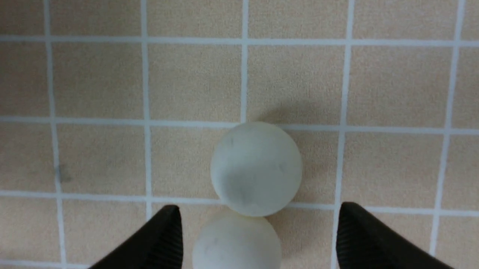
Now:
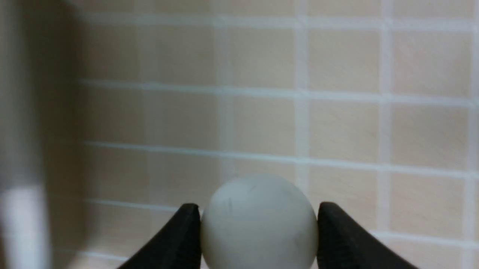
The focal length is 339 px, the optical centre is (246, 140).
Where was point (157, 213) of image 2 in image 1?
[47, 130]
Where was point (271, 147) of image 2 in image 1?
[188, 24]
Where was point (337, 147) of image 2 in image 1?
[276, 18]
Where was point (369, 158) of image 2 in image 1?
[317, 31]
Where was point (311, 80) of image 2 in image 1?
out of view
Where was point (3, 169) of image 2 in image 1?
out of view
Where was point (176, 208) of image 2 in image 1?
[71, 121]
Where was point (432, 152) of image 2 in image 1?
[396, 17]
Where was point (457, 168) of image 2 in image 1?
[426, 36]
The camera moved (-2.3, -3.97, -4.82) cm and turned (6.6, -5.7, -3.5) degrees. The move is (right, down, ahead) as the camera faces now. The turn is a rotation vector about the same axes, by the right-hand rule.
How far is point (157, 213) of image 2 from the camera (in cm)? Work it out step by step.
In image 1: (47, 130)
Lens distortion: small
Corrected for the turn = (47, 130) rotated by (-6.6, 5.7, 3.5) degrees = (90, 158)
Parallax in x = 90 - 157 = -67 px
Pixels from centre = 90 - 246 = -156 px
Depth = (focal length * move right - pixels from centre * move ahead) / parallax = (339 * (-2.3) - (-156) * (-4.82)) / (-67) = (-779.7 - 751.92) / (-67) = -1531.62 / (-67) = 22.9 cm
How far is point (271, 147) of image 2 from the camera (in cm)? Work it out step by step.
In image 1: (188, 24)
Lens distortion: small
Corrected for the turn = (188, 24) rotated by (-6.6, 5.7, 3.5) degrees = (229, 65)
Parallax in y = 65 - 147 = -82 px
Pixels from centre = 65 - 140 = -75 px
Depth = (focal length * move down - pixels from centre * move ahead) / parallax = (339 * (-3.97) - (-75) * (-4.82)) / (-82) = (-1345.83 - 361.5) / (-82) = -1707.33 / (-82) = 20.8 cm
